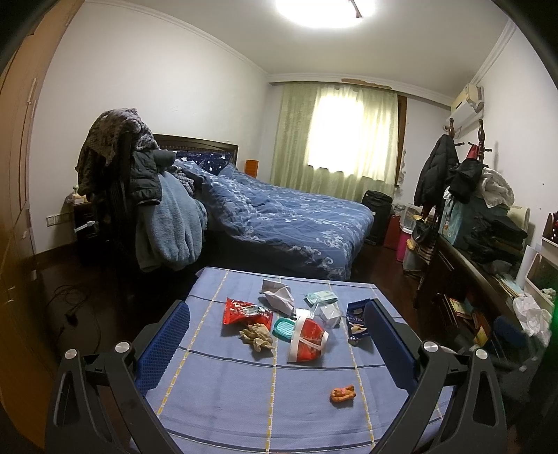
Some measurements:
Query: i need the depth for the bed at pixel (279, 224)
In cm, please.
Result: 96.0 centimetres
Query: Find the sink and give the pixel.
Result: The camera can't see the sink from here.
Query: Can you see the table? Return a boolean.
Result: True
